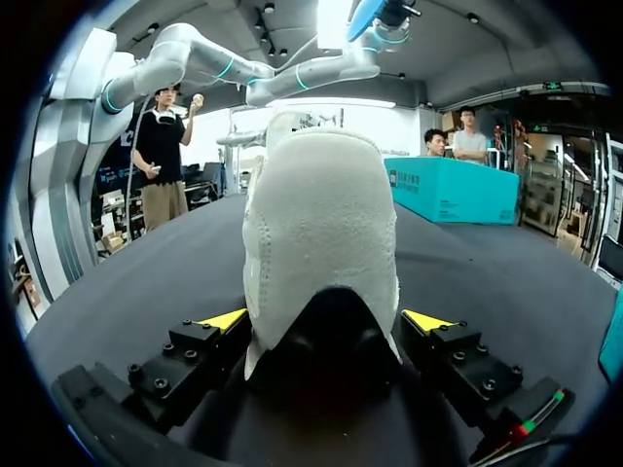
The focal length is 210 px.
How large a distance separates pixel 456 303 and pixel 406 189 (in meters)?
0.421

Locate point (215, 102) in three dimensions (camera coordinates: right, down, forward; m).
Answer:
(-2.776, -3.423, 3.709)

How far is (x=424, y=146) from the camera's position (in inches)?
162.90

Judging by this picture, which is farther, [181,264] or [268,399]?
[181,264]

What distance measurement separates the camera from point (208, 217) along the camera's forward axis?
0.457 meters

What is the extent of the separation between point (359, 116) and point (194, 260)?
4903mm

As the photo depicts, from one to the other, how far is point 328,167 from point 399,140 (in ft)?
16.470

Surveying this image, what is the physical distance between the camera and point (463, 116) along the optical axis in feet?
5.388

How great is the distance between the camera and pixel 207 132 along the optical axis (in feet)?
12.737

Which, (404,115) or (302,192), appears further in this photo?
(404,115)

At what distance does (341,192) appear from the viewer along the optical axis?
0.067 metres

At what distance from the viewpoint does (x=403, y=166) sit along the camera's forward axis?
1.694ft

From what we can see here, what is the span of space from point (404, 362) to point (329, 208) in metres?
0.103

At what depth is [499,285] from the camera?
0.534 ft

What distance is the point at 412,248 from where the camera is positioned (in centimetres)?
26.7

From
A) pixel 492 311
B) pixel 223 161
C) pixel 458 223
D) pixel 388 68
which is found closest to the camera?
pixel 492 311

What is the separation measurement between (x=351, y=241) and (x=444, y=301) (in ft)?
0.462

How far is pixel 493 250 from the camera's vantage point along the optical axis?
251 mm

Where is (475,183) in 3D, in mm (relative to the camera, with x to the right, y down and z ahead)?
(331, -125, 356)

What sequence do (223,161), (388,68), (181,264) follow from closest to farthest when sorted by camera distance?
(181,264) → (223,161) → (388,68)

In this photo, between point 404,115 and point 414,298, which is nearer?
point 414,298

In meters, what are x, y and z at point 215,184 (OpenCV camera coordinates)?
(-1.290, -0.640, 2.069)

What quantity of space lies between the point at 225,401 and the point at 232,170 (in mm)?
2193
